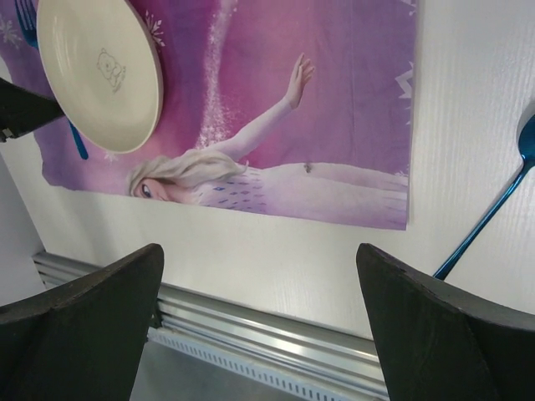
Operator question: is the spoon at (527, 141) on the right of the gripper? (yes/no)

yes

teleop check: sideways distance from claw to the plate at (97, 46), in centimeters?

20.1 cm to the left

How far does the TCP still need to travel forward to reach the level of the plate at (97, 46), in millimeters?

318 mm

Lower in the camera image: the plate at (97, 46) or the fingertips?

the fingertips

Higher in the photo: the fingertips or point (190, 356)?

the fingertips

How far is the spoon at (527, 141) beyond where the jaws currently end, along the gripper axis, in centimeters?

10.5 cm

